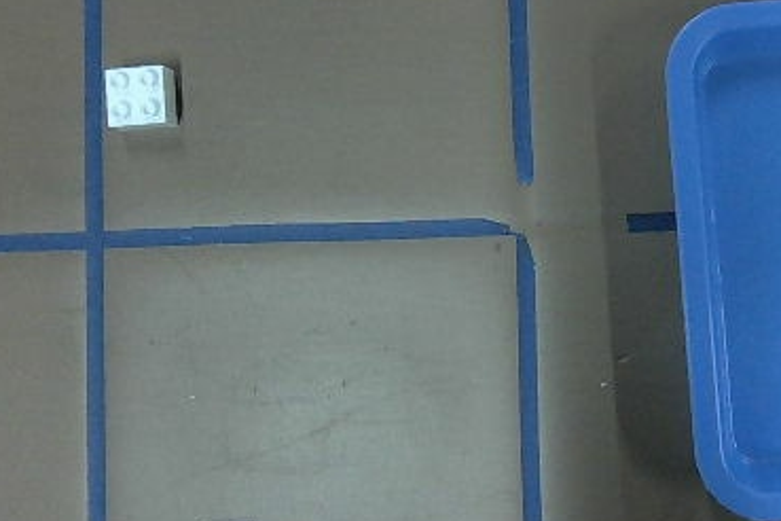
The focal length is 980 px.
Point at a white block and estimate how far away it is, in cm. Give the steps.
Position in the image: (140, 92)
Edges: (107, 99), (175, 95)
Size in pixels = sqrt((175 - 107)**2 + (99 - 95)**2) = 68 px
Real size ~ 3.8 cm
Depth = focal length * real size / size in pixels = 980 * 3.8 / 68 = 54.8 cm
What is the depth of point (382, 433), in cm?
53.8
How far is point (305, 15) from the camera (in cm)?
55.1
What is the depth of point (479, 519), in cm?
53.4
